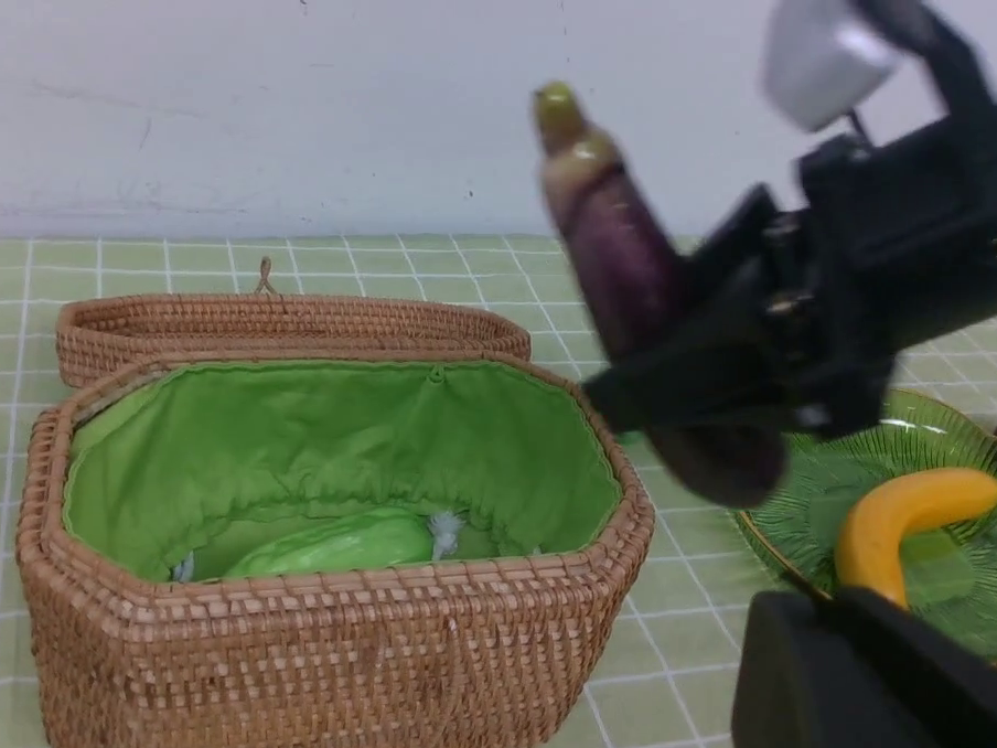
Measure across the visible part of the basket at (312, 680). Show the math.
Actual size ≈ 24.7 cm
Opposite edges: (21, 575), (640, 566)
Size in pixels = √((640 - 21)² + (575 - 566)²) = 619 px
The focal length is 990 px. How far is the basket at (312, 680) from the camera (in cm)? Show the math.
Distance = focal length × actual size / size in pixels = 990 × 24.7 / 619 = 39.5 cm
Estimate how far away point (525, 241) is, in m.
0.923
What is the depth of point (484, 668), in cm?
41.7
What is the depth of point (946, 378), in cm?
84.1
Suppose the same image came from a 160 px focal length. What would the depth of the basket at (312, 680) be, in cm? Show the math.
Distance = focal length × actual size / size in pixels = 160 × 24.7 / 619 = 6.4 cm
